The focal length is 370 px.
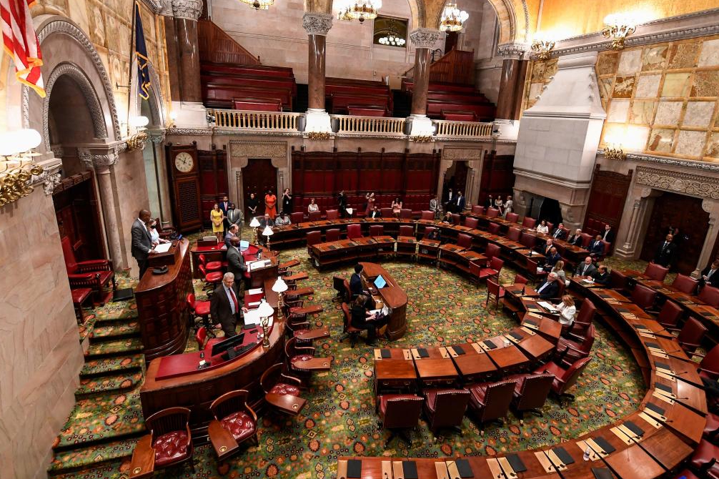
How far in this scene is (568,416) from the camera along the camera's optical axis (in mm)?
6833

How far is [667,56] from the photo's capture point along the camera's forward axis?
38.3ft

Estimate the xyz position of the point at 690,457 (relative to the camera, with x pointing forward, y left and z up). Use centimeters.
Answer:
(519, -473, -311)

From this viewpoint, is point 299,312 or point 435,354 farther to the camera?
point 299,312

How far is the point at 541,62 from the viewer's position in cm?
1696

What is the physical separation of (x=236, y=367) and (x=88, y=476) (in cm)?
233

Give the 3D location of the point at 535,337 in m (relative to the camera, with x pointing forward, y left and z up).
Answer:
(7.53, -3.64, -2.00)

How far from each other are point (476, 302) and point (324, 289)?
445cm

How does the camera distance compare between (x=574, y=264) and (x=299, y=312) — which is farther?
(x=574, y=264)

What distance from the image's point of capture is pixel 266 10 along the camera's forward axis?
762 inches

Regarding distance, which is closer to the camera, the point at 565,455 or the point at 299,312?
the point at 565,455

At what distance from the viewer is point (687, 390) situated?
6.09 m

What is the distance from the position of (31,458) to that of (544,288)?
997cm

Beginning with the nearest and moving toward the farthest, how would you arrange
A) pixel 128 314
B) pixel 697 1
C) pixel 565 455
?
pixel 565 455 → pixel 128 314 → pixel 697 1

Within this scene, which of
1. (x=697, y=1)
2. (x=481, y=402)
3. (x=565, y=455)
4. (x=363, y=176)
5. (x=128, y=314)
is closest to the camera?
(x=565, y=455)

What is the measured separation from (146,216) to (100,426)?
4.14m

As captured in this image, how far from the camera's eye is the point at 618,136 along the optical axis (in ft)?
44.4

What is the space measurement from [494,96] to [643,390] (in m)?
17.6

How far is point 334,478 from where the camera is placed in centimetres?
572

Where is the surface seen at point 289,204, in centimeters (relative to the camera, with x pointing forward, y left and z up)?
(1578, 292, 154)

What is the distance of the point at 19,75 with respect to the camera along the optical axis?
14.8 ft

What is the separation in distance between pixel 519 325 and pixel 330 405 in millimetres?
5389

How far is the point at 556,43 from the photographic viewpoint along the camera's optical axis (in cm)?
1593
